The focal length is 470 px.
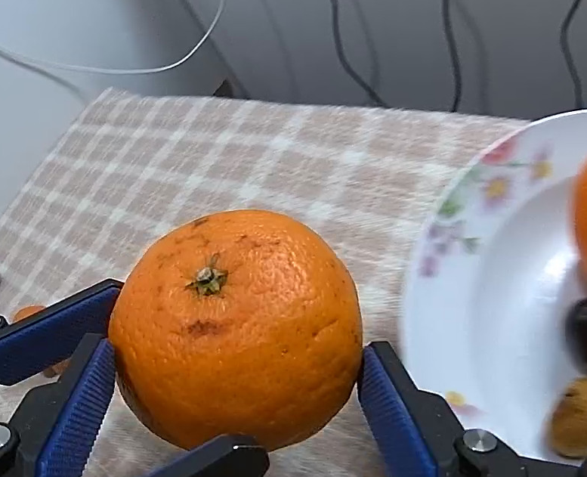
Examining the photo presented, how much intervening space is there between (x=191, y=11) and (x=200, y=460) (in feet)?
1.836

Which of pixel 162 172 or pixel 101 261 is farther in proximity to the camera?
pixel 162 172

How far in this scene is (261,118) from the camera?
1.006ft

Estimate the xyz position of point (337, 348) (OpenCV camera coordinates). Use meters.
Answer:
(0.011, 0.026, 0.110)

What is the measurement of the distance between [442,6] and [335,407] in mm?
385

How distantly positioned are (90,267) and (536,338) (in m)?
0.265

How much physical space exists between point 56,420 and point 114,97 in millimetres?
406

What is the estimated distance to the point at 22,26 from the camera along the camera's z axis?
14.22 inches

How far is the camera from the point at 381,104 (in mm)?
522

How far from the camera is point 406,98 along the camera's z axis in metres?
0.497

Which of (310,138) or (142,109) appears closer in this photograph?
(310,138)

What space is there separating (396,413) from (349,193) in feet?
0.543

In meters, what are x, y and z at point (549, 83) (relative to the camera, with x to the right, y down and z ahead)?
(0.251, -0.144, 0.382)

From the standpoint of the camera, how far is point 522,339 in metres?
0.164

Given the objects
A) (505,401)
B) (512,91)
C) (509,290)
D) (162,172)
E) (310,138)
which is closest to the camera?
(505,401)

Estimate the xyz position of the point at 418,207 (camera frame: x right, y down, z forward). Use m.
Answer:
(0.062, -0.015, 0.225)

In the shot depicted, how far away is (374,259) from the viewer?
8.56 inches

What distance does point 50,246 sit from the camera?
1.061 feet

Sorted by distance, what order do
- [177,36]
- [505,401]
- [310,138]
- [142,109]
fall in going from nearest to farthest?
[505,401], [310,138], [142,109], [177,36]

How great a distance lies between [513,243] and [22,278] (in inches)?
13.03

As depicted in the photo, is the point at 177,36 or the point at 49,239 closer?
the point at 49,239

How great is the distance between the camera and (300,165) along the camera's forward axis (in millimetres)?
269

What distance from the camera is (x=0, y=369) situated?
11.9 centimetres
